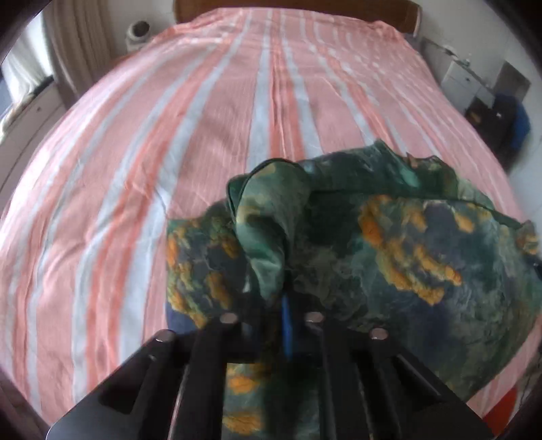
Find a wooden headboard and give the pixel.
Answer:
[321,4]

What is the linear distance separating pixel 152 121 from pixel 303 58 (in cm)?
52.9

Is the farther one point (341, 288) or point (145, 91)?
point (145, 91)

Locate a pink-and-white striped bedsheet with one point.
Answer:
[169, 135]

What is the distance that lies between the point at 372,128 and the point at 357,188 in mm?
213

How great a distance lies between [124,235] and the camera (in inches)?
7.68

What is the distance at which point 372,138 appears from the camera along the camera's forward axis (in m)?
0.307

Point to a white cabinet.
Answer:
(464, 81)

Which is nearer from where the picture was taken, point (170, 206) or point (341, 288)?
point (341, 288)

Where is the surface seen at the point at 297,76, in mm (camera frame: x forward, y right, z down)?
(416, 71, -365)

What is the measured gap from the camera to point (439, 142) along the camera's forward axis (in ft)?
1.151

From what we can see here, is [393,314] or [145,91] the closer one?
[393,314]

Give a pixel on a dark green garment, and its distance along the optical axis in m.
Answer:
(389,244), 0.178 m

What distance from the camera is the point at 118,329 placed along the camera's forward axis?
149mm

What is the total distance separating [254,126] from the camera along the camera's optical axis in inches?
11.43

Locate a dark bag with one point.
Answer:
(504,122)

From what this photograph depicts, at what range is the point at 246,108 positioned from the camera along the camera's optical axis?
12.42 inches

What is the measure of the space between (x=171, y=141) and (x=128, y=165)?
7.4 cm

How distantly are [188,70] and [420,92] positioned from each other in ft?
2.708

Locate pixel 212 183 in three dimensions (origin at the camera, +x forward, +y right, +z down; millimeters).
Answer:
(232, -64, -48)

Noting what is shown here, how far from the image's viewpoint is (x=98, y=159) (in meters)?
0.246

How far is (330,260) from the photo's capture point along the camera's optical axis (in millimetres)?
173
